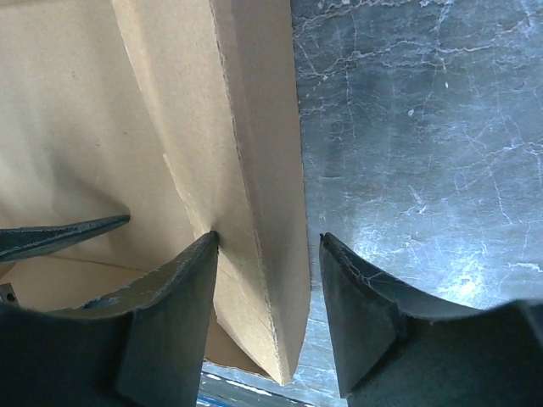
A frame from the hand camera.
from the fingertips, is the cardboard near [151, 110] under 0.2 m away
Answer yes or no. Answer: Yes.
